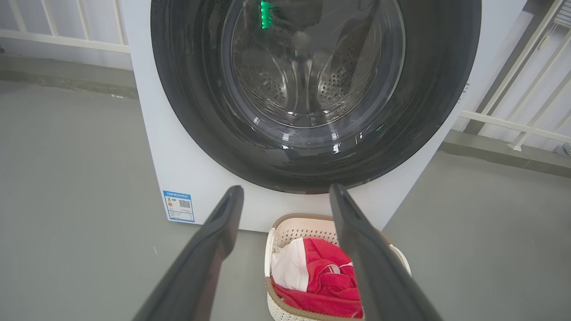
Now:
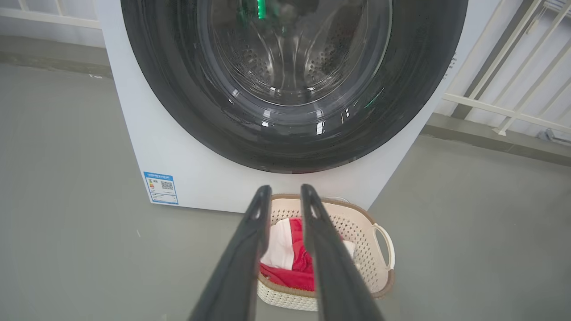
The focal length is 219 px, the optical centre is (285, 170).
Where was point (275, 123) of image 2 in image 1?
[291, 145]
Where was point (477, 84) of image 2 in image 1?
[490, 100]
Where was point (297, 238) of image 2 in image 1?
[311, 258]
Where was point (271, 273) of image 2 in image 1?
[285, 294]
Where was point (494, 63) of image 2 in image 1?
[506, 79]
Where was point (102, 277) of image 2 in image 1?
[119, 294]
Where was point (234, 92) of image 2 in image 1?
[250, 114]
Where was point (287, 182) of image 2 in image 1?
[301, 202]
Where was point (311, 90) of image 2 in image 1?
[326, 113]
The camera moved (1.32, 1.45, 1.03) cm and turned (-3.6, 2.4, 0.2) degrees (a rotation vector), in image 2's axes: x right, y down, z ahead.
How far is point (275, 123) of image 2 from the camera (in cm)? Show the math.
In image 1: (291, 145)
Lens distortion: small
Without the rotation = (291, 145) rotated by (3.6, -2.4, -0.2) degrees = (282, 131)
Shift in y = 131 − 123 = 8 px, too small to triangulate
Depth ≈ 47.9 cm
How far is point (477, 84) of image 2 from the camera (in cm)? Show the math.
In image 1: (490, 100)
Lens distortion: too large to triangulate
Depth ≈ 128.6 cm
